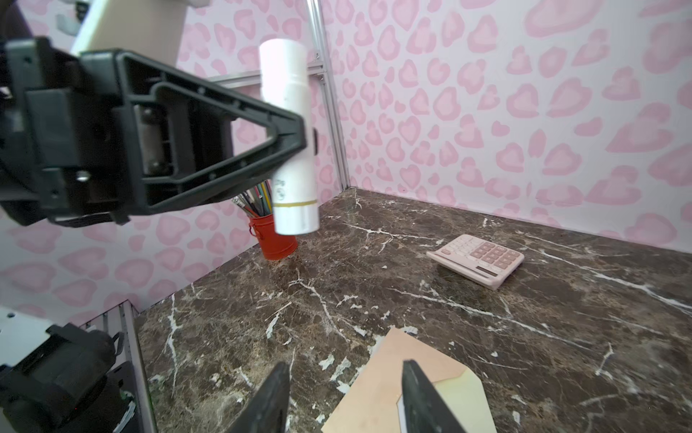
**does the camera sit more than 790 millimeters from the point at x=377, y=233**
No.

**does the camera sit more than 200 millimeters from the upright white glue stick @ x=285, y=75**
No.

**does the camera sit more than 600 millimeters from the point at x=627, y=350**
No.

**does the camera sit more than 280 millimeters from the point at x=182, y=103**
No.

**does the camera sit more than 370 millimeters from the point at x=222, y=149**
No.

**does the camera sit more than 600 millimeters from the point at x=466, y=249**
No.

